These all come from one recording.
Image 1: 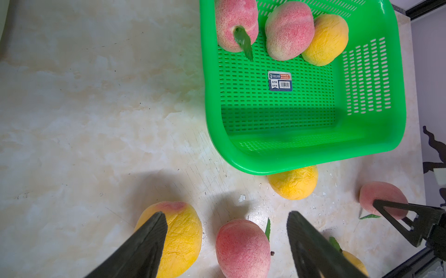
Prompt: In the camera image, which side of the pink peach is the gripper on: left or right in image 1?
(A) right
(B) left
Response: B

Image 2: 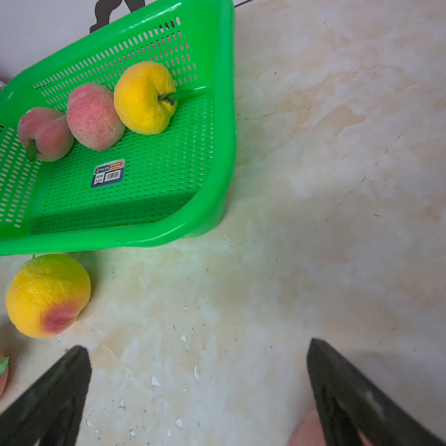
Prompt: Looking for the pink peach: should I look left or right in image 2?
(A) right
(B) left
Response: B

